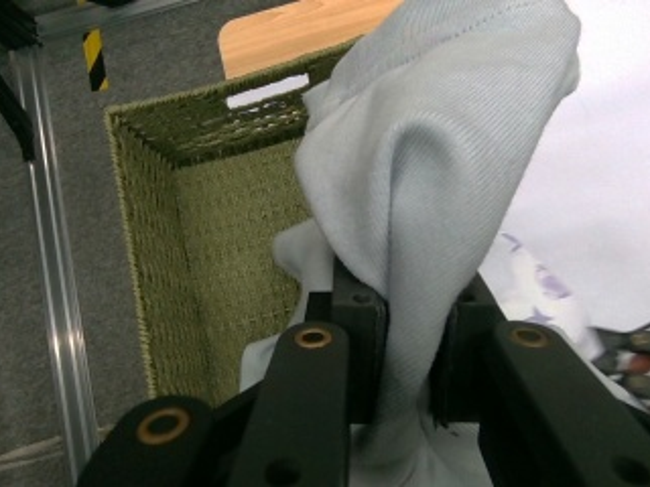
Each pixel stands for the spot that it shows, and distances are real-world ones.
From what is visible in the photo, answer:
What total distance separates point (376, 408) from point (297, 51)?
1.593ft

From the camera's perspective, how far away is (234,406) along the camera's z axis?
0.230 ft

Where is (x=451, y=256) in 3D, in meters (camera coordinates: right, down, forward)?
(0.023, 0.002, 0.078)

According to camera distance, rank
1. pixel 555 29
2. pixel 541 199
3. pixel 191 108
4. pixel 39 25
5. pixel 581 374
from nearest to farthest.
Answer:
1. pixel 581 374
2. pixel 555 29
3. pixel 191 108
4. pixel 541 199
5. pixel 39 25

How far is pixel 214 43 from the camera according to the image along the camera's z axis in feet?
4.063

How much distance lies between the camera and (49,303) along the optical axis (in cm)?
118.3

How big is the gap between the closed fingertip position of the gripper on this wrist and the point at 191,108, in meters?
0.338

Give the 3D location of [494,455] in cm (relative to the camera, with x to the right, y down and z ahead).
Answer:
(2.9, 3.6, 7.2)

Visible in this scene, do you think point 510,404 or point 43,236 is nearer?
point 510,404

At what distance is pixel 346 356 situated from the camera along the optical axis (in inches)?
2.72

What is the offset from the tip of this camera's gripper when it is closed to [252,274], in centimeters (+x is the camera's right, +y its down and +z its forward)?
(-8.8, 2.5, 33.5)

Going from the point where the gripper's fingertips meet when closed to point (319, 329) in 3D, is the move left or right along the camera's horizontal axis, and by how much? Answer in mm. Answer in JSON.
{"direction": "left", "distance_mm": 17}

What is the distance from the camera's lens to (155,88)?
124.2 cm

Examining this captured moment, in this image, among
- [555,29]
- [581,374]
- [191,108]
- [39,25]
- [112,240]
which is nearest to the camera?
[581,374]

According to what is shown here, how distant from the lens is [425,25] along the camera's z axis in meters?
0.095

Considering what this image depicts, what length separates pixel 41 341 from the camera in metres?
1.184

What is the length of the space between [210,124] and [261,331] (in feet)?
0.674

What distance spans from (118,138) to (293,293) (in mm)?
206

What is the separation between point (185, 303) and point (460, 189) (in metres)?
0.386

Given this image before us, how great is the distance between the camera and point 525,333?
75mm

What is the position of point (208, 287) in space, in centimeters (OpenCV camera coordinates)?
(-11.8, 4.4, 45.2)

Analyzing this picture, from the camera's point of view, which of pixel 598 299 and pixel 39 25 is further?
pixel 39 25

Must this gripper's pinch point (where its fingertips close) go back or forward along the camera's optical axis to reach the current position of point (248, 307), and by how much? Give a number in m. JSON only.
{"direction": "forward", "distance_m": 0.330}

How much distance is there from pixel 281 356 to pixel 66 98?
147.2cm

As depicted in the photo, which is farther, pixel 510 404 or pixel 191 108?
pixel 191 108

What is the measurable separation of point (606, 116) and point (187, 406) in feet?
1.646

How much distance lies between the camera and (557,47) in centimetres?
8.0
